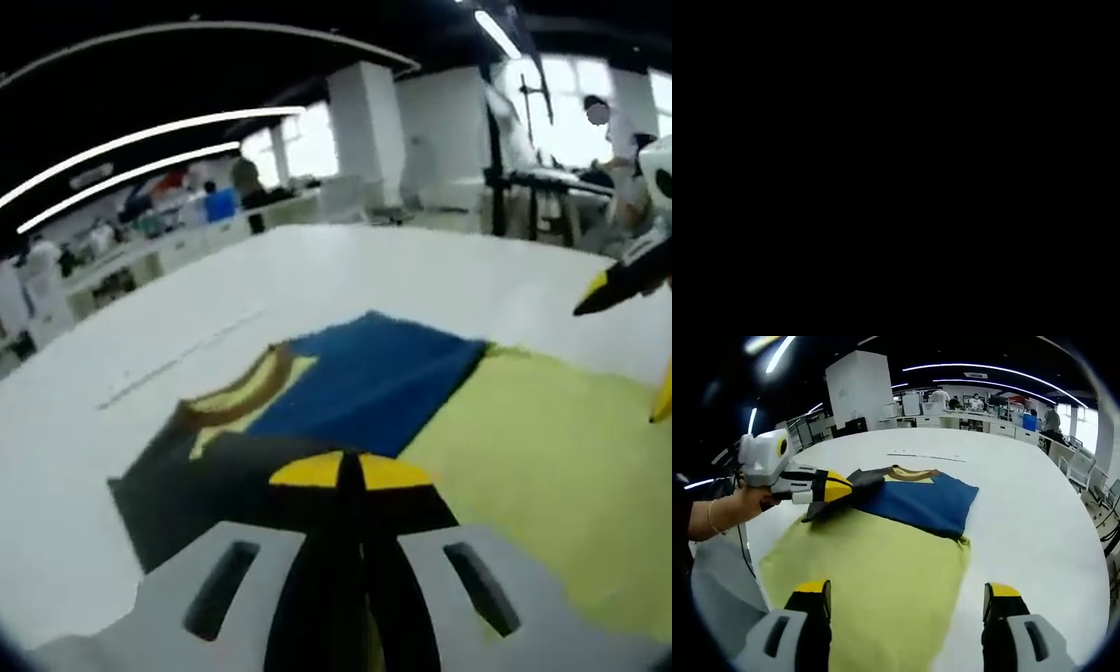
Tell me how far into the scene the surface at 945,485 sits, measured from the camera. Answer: 304 millimeters
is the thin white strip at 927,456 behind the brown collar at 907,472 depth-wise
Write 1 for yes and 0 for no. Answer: 1
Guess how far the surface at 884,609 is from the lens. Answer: 140 millimeters
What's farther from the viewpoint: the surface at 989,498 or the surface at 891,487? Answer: The surface at 891,487
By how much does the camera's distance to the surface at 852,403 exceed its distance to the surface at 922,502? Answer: 1918 millimeters
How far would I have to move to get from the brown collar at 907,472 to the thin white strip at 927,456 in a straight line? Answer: 142 millimeters
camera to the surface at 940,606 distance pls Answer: 135 millimeters
